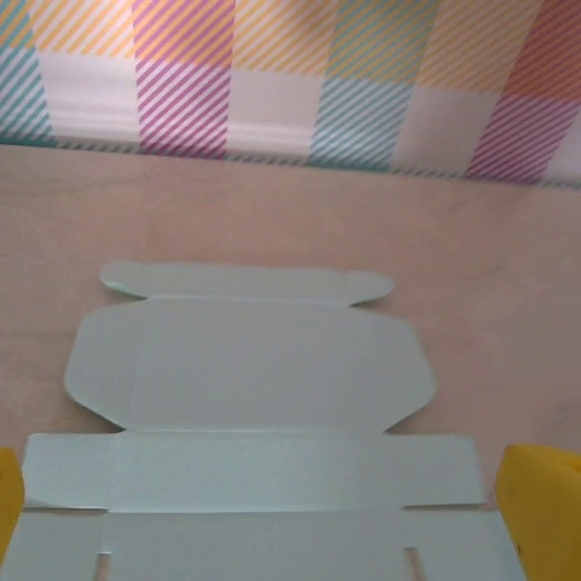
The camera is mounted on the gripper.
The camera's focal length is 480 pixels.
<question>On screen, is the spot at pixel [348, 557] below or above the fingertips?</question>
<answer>In the shot, the spot at pixel [348, 557] is below the fingertips.</answer>
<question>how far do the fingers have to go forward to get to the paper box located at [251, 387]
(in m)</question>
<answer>Still 0.165 m.</answer>
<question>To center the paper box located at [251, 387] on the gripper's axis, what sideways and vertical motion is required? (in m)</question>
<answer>Move 0.002 m left and 0.106 m down.</answer>
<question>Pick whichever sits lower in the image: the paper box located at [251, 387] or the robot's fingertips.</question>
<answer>In the image, the robot's fingertips appear lower than the paper box located at [251, 387].</answer>
